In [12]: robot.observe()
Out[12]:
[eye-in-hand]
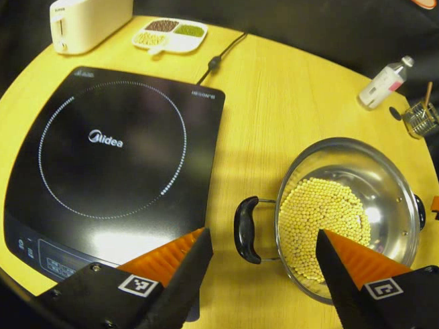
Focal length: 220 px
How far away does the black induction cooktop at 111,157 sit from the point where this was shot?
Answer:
227 millimeters
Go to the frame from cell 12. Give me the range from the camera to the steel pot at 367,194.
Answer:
296 millimeters
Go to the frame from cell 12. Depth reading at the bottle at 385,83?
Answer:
343 millimeters
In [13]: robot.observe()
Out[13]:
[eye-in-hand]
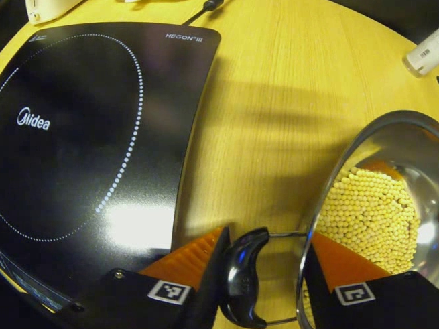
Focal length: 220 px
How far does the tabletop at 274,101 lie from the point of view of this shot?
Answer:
205 millimeters
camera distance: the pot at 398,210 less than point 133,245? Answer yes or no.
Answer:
No
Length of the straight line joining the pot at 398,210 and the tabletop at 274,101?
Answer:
199 millimeters
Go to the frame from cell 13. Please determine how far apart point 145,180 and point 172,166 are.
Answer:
20 millimeters
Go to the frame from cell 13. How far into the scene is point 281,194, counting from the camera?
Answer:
183 millimeters
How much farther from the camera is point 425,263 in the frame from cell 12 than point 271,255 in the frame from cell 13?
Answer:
101 millimeters
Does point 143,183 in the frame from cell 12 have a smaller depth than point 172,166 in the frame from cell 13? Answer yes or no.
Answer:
No
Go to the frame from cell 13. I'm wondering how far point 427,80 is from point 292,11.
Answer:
334 millimeters
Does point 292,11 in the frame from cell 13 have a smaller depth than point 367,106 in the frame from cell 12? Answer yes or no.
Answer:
Yes
